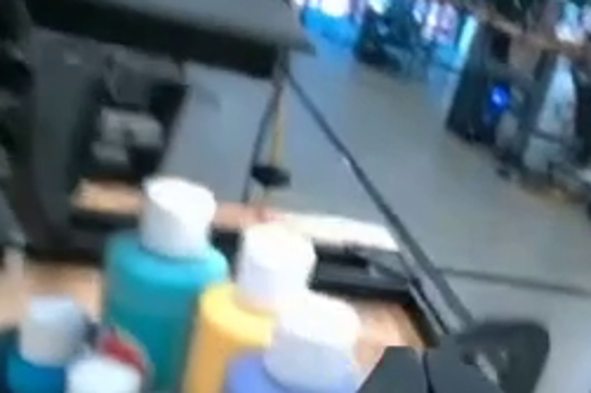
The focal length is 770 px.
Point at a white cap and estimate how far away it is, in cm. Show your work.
Pixel: (180, 208)
Endpoints: (172, 257), (182, 180)
Size in pixels = sqrt((182 - 172)^2 + (257 - 180)^2) = 78 px
Real size: about 3.2 cm
Depth = focal length * real size / size in pixels = 770 * 3.2 / 78 = 31.6 cm
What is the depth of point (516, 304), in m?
3.032
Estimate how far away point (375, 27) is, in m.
5.803
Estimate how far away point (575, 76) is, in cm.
454.8
